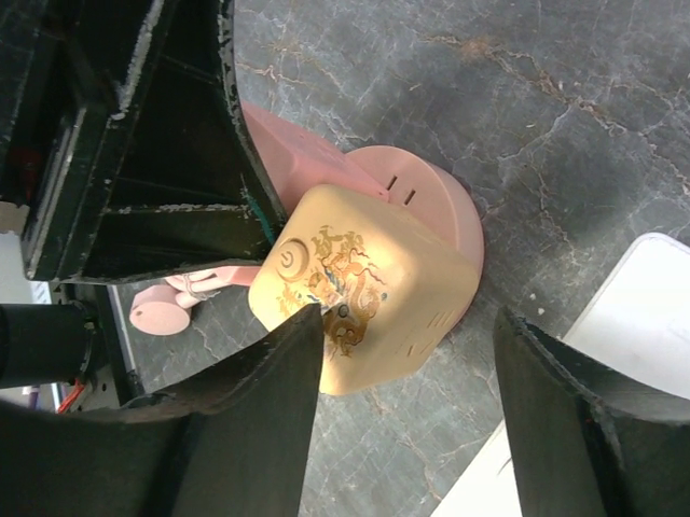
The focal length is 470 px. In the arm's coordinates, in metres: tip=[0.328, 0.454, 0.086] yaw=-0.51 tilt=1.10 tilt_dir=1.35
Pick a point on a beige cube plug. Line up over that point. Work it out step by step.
Beige cube plug: pixel (360, 261)
Where the gripper would land: (408, 312)
Gap right in the image ≈ -0.011 m
Gap up in the image ≈ 0.016 m
Image right, in the arm's axes = (cos(yaw), sin(yaw)) = (cos(-0.51), sin(-0.51)) = (0.873, -0.488)
Image up, in the arm's axes = (-sin(yaw), cos(yaw)) = (0.488, 0.873)
Move = gap right × image right + gap up × image up = -0.011 × (0.873, -0.488) + 0.016 × (0.488, 0.873) = (-0.002, 0.019) m
Target = tip + move = (0.328, 0.454) + (-0.002, 0.019) = (0.326, 0.473) m
Distance to move = √((-0.002)² + 0.019²) = 0.019 m
Lined up to begin with (within 0.02 m)? 0.019 < 0.02, so yes
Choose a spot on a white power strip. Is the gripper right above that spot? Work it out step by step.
White power strip: pixel (680, 323)
Where the gripper would land: (408, 312)
Gap right in the image ≈ 0.077 m
Gap up in the image ≈ -0.004 m
Image right, in the arm's axes = (cos(yaw), sin(yaw)) = (cos(-0.51), sin(-0.51)) = (0.873, -0.488)
Image up, in the arm's axes = (-sin(yaw), cos(yaw)) = (0.488, 0.873)
Move = gap right × image right + gap up × image up = 0.077 × (0.873, -0.488) + (-0.004) × (0.488, 0.873) = (0.065, -0.041) m
Target = tip + move = (0.328, 0.454) + (0.065, -0.041) = (0.393, 0.413) m
Distance to move = √(0.065² + (-0.041)²) = 0.077 m
Lined up (within 0.02 m)? 0.077 ≥ 0.02, so no
